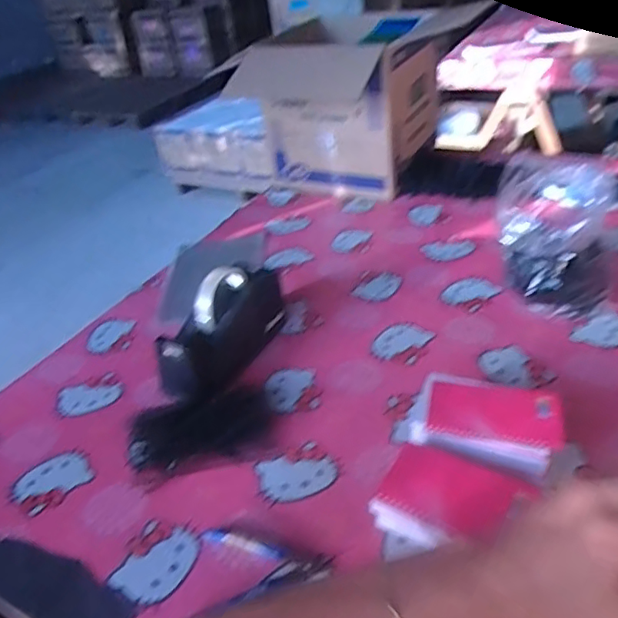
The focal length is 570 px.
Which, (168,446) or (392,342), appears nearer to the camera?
(168,446)

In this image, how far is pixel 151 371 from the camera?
779 mm

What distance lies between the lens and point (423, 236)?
1.040 m

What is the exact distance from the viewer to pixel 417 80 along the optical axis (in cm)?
121.3

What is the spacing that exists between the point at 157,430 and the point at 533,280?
1.700 ft

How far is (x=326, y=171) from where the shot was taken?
122.8 cm

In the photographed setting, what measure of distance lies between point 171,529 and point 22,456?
0.233 metres

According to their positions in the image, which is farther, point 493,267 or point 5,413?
point 493,267

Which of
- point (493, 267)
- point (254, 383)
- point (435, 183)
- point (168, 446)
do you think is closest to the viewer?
point (168, 446)

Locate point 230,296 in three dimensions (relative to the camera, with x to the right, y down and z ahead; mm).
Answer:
(-104, -17, 762)

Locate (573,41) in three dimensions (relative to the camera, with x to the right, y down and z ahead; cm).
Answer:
(104.7, -105.9, 225.1)

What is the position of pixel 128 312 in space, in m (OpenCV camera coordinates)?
(-0.292, 0.006, 0.920)

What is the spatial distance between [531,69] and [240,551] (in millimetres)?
2167

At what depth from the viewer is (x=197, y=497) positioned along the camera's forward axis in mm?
598

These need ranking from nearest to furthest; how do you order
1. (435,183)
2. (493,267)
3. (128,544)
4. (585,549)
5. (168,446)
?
(585,549), (128,544), (168,446), (493,267), (435,183)

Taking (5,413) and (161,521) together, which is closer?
(161,521)

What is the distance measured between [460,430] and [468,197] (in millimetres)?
674

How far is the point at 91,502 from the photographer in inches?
24.27

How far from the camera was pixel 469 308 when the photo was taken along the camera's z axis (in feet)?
2.750

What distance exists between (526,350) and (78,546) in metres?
0.579

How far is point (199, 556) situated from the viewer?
21.23 inches

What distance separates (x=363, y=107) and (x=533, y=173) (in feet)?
1.408

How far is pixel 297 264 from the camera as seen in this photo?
3.301 ft
